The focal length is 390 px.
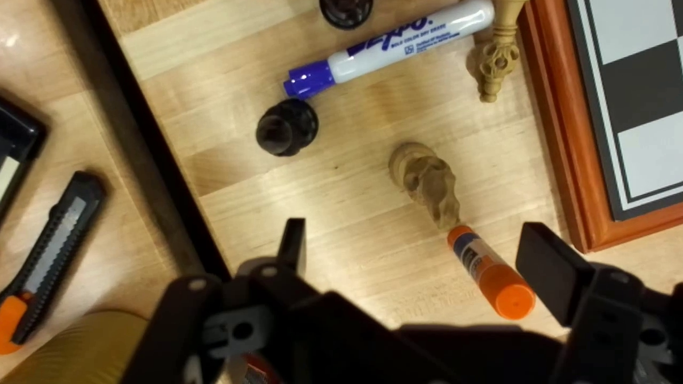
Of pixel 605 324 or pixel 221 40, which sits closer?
pixel 605 324

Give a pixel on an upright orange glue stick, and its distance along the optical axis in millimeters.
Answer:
[491, 272], 187 millimeters

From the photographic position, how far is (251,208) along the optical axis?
26.1cm

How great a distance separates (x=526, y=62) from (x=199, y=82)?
0.643 ft

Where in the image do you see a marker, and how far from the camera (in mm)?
[395,48], 215 mm

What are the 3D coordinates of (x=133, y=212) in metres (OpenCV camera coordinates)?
(-0.140, 0.014, 0.262)

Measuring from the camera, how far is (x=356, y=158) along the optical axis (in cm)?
24.9

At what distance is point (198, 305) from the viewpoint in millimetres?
97

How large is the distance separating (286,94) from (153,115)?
88mm

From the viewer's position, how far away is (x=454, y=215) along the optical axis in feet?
0.52

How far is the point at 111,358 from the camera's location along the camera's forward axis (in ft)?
0.79

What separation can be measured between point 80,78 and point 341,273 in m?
0.21

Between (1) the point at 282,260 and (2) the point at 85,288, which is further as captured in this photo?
(2) the point at 85,288

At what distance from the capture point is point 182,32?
0.768 ft

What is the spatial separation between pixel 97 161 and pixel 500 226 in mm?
266

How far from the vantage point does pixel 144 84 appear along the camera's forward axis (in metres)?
0.24

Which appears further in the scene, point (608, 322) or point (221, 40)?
point (221, 40)

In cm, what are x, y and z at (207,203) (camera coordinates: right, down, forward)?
(-9.0, 0.8, 26.1)

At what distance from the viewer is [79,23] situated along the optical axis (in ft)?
0.80
